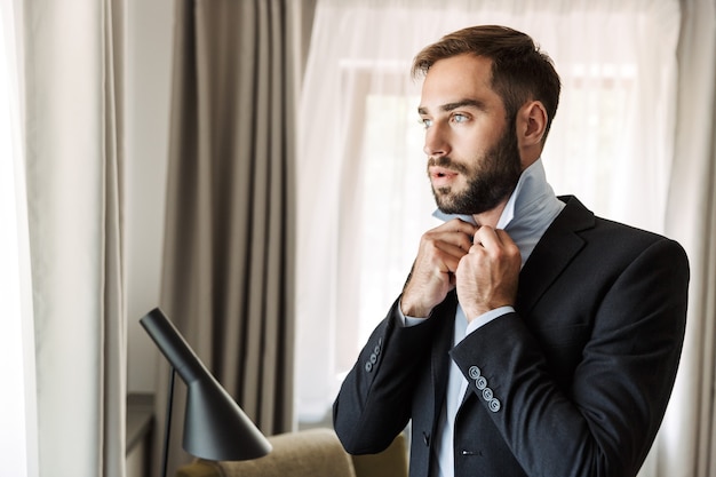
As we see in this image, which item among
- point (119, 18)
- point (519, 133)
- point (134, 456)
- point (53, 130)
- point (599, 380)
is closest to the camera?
point (599, 380)

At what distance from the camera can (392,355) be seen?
4.41 feet

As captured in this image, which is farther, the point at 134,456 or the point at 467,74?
the point at 134,456

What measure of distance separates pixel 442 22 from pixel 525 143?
1807 millimetres

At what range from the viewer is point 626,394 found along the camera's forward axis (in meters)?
1.08

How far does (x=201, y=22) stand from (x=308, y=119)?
1.72ft

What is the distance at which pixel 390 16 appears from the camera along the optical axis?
2984mm

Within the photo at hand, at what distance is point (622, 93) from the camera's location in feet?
9.95

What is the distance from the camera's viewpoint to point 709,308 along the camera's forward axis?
9.68 ft

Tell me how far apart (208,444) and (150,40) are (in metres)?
1.80

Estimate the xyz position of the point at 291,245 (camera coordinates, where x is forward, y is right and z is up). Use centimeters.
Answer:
(286, -24, -2)

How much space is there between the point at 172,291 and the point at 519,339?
1946 mm

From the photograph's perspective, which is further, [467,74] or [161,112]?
[161,112]

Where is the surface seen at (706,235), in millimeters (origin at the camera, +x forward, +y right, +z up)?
(2961, 1295, 13)

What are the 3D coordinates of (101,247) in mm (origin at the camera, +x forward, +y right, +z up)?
(1730, -558, -20)

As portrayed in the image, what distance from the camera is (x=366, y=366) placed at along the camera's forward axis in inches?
54.6

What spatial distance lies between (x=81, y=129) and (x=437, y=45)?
2.61ft

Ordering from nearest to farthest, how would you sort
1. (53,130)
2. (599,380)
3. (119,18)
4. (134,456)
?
1. (599,380)
2. (53,130)
3. (119,18)
4. (134,456)

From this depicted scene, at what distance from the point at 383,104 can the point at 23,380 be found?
5.92 ft

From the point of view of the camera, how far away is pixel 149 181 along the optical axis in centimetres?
299

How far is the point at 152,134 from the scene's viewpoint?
298cm

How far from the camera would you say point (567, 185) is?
9.96ft
